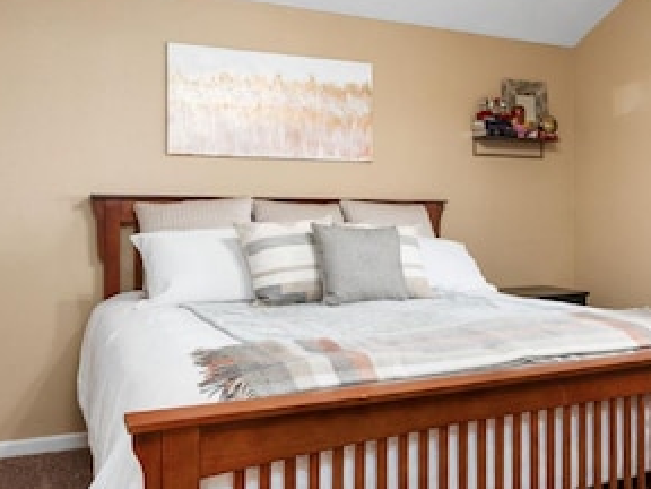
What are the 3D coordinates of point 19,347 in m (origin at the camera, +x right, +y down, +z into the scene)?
(-1.39, 0.47, 3.23)

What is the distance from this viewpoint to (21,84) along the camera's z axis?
3200 millimetres

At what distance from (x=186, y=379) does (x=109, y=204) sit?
1903 mm

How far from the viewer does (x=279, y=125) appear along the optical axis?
365cm

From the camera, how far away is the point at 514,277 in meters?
4.26

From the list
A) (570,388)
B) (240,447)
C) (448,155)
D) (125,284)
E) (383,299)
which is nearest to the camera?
(240,447)

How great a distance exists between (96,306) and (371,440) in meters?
2.13

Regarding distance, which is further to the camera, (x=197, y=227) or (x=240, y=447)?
(x=197, y=227)

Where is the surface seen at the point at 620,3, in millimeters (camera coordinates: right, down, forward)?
(1812, -1477, 3988)

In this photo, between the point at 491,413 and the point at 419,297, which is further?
the point at 419,297

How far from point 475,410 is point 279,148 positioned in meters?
2.33

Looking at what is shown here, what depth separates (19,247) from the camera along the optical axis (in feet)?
10.5

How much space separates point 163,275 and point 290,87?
4.36ft

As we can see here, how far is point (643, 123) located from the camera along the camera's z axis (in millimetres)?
3819

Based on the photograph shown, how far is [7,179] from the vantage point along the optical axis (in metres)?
3.19

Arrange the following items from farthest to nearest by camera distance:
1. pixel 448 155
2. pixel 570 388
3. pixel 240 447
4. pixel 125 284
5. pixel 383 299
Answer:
pixel 448 155, pixel 125 284, pixel 383 299, pixel 570 388, pixel 240 447

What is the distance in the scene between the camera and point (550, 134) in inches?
165

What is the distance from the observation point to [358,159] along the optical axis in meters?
3.83

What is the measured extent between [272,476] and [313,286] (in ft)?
4.70

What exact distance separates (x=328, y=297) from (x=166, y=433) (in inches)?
60.9

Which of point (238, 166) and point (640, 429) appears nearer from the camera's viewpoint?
point (640, 429)

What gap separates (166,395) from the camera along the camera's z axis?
1.53 metres

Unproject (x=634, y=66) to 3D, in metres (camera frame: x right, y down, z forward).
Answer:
(1.84, -1.06, 3.88)
